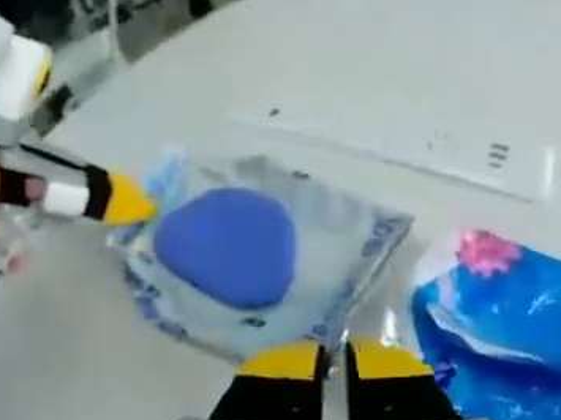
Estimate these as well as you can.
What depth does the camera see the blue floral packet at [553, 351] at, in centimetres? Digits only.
9.1

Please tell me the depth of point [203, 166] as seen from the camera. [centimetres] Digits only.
26.3

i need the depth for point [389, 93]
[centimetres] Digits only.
27.1

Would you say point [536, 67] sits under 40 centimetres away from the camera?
yep

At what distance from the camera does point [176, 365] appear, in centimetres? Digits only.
17.1

